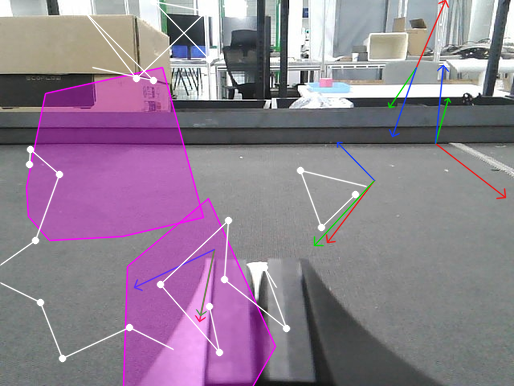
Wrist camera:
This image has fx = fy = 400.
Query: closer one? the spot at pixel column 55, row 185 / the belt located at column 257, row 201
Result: The belt located at column 257, row 201
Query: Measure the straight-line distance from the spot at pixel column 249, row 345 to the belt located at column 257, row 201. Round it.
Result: ~0.51 m
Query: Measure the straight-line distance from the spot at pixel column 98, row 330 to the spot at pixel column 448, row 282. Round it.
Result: ~0.32 m
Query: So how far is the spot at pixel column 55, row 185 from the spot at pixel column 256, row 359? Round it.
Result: ~0.70 m
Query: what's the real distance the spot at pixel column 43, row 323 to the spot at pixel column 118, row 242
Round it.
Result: ~0.15 m
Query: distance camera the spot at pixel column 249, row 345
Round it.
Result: ~0.08 m
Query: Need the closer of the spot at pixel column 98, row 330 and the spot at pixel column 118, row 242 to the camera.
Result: The spot at pixel column 98, row 330
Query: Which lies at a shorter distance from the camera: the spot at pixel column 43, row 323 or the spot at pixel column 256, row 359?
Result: The spot at pixel column 256, row 359
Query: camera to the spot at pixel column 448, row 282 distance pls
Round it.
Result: ~0.39 m
